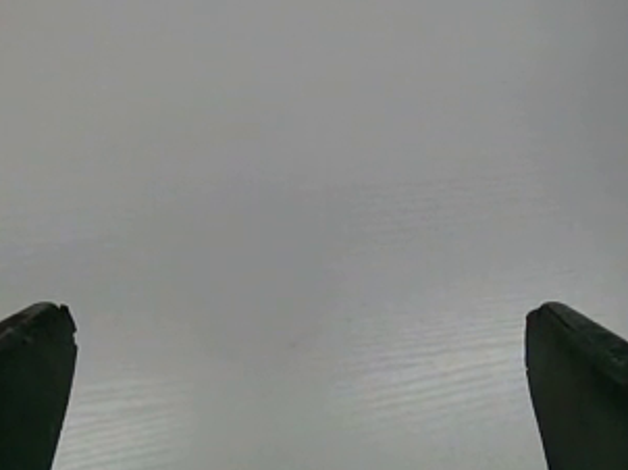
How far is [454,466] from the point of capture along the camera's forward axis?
0.365 m

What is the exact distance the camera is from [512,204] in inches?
16.08

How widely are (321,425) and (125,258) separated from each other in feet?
0.377

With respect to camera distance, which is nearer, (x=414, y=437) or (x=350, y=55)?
(x=414, y=437)

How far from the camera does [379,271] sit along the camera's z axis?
1.269ft

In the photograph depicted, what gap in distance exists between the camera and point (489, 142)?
417 mm

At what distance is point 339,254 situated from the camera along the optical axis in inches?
15.21

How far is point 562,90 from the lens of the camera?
434 millimetres

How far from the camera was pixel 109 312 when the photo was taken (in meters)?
0.361

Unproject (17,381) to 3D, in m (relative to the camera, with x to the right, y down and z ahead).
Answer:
(-0.045, 0.022, 0.124)

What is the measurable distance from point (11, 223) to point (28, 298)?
0.035 m

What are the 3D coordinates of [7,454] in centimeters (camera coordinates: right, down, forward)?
(-4.5, 3.2, 12.1)

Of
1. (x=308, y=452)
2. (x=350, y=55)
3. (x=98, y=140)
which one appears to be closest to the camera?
(x=308, y=452)

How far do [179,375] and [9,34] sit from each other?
18.5 cm

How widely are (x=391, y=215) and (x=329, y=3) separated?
120 millimetres

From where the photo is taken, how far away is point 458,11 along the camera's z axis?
1.438 ft

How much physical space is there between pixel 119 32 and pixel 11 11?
5.2 cm

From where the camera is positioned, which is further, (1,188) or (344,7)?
(344,7)

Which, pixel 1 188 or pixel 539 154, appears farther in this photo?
pixel 539 154

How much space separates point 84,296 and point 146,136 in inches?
3.22

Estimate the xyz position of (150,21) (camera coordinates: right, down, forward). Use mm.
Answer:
(-82, -107, 407)

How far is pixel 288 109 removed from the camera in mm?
405

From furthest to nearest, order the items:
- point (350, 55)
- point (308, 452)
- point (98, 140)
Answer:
point (350, 55) → point (98, 140) → point (308, 452)
